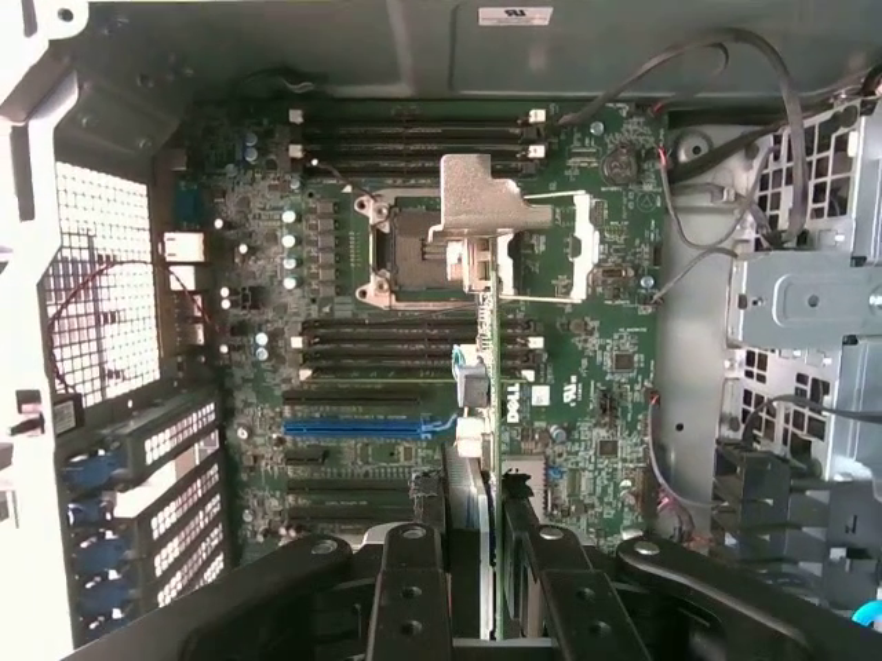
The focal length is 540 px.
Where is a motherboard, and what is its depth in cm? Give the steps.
Position in the image: (347, 317)
Edge pixels: (218, 329), (653, 329)
Apparent size = 653 - 218 = 435 px
Real size ≈ 28.1 cm
Distance from the camera = focal length × real size / apparent size = 540 × 28.1 / 435 = 34.9 cm
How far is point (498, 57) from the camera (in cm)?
27.2
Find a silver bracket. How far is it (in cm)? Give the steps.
Position in the image: (794, 299)
Edge pixels: (804, 252), (804, 346)
Apparent size = 346 - 252 = 94 px
Real size ≈ 4.7 cm
Distance from the camera = focal length × real size / apparent size = 540 × 4.7 / 94 = 27.0 cm
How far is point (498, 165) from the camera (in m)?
0.334
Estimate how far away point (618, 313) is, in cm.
34.9
